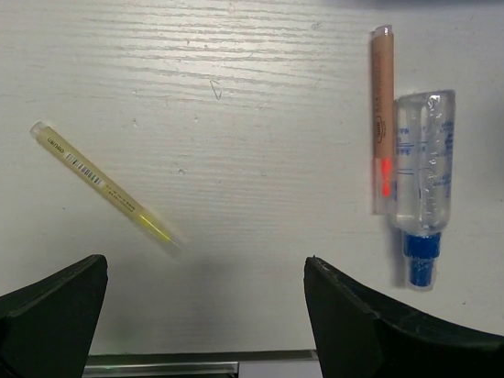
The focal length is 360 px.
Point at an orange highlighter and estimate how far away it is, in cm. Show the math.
Pixel: (383, 38)
Edge pixels: (382, 26), (384, 213)
Size in the image = sqrt((384 - 382)**2 + (213 - 26)**2) = 187 px
True size ~ 11.9 cm
Distance = focal length * true size / size in the image = 360 * 11.9 / 187 = 22.9 cm
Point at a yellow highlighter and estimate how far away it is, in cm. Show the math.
Pixel: (41, 132)
Edge pixels: (33, 125), (178, 249)
Size in the image = sqrt((178 - 33)**2 + (249 - 125)**2) = 191 px
True size ~ 11.7 cm
Distance = focal length * true size / size in the image = 360 * 11.7 / 191 = 22.1 cm
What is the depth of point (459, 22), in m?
0.229
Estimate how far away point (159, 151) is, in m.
0.229
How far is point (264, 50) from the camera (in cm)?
22.1
